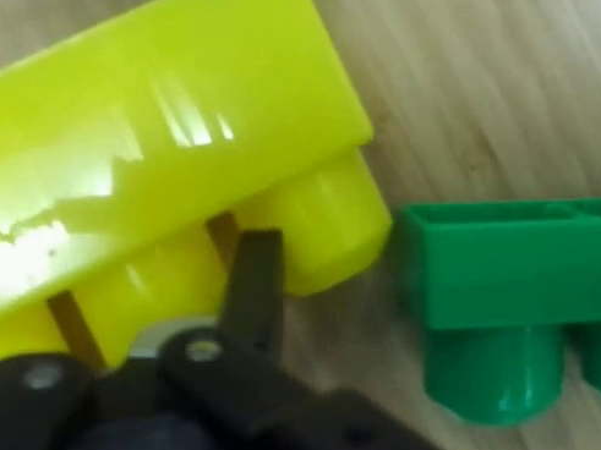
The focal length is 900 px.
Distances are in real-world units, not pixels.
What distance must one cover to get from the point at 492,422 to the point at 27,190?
91 mm

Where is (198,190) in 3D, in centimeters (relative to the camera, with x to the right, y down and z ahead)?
(-1.7, -0.6, 15.5)

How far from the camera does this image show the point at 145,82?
15.3 cm

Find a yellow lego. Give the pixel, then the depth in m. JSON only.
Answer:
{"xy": [77, 168], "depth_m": 0.153}

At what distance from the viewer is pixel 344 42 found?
0.186m

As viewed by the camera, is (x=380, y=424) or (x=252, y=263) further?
(x=252, y=263)

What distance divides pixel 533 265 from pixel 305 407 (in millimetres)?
70

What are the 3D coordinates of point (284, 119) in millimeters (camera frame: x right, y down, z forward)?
(-3, -18, 155)

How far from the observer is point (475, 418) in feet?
0.538

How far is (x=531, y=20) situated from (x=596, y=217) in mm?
51

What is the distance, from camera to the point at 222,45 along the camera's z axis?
0.153 m

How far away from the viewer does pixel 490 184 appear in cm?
18.7

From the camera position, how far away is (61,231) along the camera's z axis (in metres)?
0.153

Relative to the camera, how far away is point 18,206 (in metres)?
0.152

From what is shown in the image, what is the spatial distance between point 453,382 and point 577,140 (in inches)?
2.40

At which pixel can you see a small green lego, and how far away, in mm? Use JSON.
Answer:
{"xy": [584, 267], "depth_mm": 154}

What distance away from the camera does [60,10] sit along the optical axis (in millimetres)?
183

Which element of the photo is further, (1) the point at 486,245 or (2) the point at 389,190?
(2) the point at 389,190
